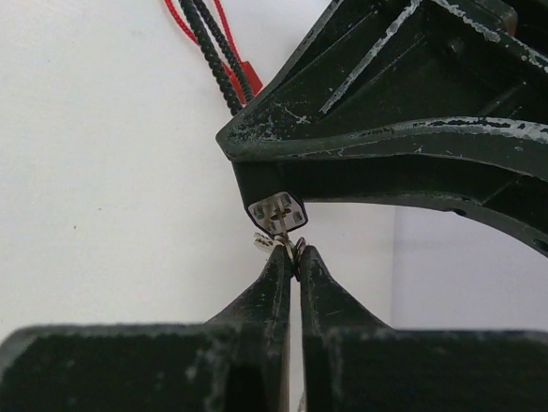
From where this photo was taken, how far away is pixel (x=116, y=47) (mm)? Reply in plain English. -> Pixel (x=116, y=47) lies at roughly 324mm from the camera.
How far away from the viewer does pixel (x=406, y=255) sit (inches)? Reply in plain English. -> From the lens, pixel (x=406, y=255) is about 29.9in away.
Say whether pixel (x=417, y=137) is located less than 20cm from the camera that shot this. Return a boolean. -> true
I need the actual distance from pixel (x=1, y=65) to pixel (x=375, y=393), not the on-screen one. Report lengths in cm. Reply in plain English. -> Going straight from pixel (x=1, y=65) to pixel (x=375, y=393) covers 31.6cm.
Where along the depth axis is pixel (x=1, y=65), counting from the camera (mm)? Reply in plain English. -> From the lens, pixel (x=1, y=65) is about 266mm away.
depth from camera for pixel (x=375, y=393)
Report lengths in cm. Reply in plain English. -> The camera is separated from pixel (x=375, y=393) by 3.1cm.
